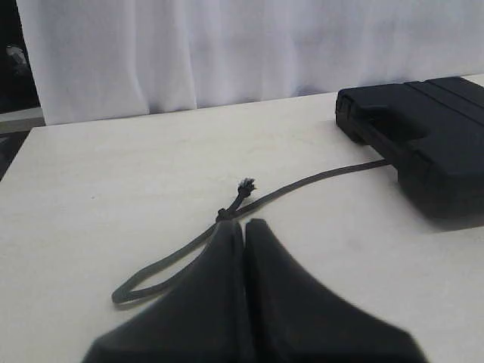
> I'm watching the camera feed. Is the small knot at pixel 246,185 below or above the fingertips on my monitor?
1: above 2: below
1
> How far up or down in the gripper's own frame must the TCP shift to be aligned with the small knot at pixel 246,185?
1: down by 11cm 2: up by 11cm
1
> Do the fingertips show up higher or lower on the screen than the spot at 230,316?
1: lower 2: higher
2
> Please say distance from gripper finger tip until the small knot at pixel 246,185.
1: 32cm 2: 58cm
1
